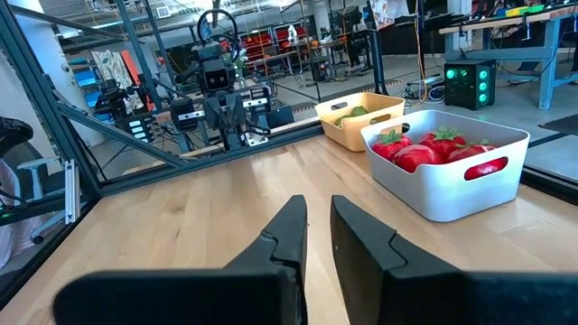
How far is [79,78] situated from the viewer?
3090 millimetres

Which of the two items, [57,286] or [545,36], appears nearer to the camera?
[57,286]

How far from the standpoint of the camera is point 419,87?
3439 mm

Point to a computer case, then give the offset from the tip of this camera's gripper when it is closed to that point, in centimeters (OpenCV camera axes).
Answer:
[465,82], offset (174.1, -82.3, 276.6)

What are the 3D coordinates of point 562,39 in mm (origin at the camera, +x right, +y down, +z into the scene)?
(2400, -1093, 2547)

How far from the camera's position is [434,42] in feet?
11.487

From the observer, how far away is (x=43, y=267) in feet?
1.495

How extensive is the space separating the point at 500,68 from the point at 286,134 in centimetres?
358.1

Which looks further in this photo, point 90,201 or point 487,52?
point 487,52

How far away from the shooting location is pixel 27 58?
0.595 metres

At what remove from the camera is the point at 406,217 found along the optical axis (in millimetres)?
357

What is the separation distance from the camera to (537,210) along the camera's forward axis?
31.5 cm

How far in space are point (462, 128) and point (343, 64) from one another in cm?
419.8

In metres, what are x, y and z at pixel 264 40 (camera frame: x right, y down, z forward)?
(-0.349, -1.718, 4.053)

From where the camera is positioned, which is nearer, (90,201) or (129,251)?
(129,251)

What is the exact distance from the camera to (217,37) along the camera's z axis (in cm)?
56.4

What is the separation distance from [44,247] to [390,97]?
2.378 ft

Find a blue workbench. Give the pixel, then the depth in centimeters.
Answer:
(548, 79), 244.3 centimeters

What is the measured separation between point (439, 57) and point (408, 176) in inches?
154.32
